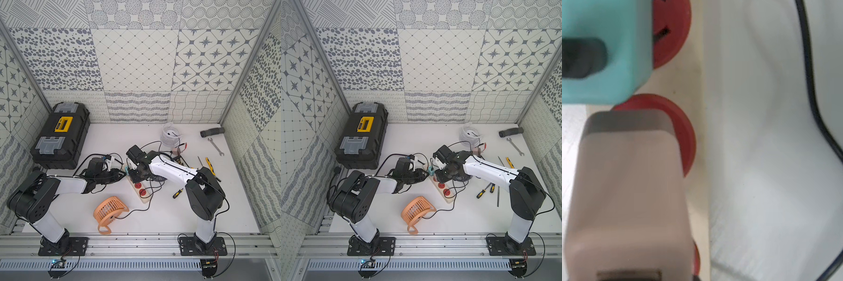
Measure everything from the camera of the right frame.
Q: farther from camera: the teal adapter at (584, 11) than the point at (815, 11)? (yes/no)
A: No.
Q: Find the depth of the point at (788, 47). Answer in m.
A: Estimated at 0.155 m.
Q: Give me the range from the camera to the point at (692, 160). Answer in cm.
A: About 13.1 cm.
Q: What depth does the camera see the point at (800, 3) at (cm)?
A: 14.8 cm or so.
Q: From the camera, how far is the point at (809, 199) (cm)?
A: The depth is 17.3 cm.
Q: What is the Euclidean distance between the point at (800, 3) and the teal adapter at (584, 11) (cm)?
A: My estimate is 10.4 cm.
